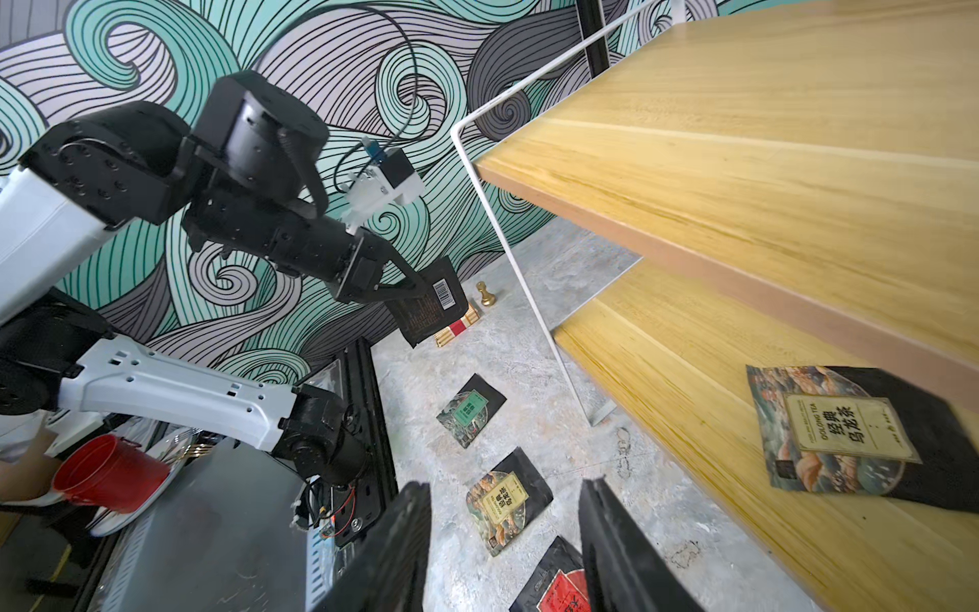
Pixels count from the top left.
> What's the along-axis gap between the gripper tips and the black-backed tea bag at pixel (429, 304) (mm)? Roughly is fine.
297
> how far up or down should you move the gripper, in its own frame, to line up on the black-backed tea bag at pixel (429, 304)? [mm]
94 down
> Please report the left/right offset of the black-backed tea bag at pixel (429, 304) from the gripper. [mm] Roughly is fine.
84 left
